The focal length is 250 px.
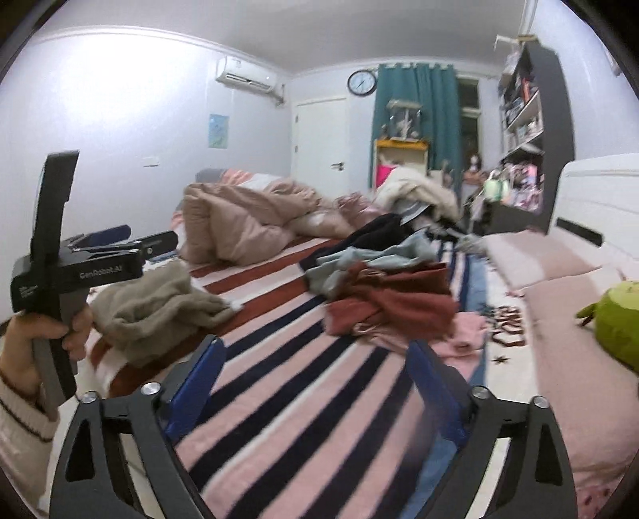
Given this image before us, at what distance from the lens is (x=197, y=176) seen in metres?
1.184

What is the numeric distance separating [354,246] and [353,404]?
367mm

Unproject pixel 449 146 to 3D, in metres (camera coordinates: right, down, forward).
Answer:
(1.582, -1.445, 2.241)

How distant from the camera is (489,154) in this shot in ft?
6.895

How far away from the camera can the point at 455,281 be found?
2.401 feet

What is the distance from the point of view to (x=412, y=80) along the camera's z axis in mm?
2167

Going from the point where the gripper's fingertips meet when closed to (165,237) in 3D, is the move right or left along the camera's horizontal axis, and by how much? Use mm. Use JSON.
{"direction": "left", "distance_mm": 130}

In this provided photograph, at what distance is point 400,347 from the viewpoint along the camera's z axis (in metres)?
0.415

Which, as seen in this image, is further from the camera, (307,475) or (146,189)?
(146,189)

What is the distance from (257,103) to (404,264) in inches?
126.70

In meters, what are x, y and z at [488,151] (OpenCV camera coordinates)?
(2.084, -1.428, 2.103)

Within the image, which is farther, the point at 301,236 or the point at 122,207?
the point at 122,207

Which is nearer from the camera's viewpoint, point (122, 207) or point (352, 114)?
point (122, 207)

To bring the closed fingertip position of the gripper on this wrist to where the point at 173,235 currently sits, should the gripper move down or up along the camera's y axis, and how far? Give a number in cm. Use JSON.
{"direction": "up", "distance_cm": 6.9}

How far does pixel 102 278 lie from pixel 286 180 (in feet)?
4.020

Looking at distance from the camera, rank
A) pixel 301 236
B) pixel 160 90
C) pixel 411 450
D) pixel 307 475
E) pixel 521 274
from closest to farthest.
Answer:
pixel 307 475
pixel 411 450
pixel 521 274
pixel 301 236
pixel 160 90

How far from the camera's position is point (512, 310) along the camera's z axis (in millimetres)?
524

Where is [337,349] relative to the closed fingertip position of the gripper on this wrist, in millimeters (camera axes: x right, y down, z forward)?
(45, 105, 303)

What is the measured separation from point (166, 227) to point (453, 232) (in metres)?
2.404

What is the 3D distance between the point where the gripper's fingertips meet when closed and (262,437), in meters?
0.220

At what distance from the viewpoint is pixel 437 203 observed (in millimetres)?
1670

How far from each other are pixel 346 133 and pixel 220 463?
3491mm

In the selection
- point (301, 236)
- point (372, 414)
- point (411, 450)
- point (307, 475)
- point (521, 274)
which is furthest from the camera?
point (301, 236)

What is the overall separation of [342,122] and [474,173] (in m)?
1.864

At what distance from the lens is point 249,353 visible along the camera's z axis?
1.338ft

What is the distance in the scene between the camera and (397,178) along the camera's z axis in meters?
1.728

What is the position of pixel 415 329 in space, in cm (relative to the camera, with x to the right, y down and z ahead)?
(18.0, 10.0, 39.3)
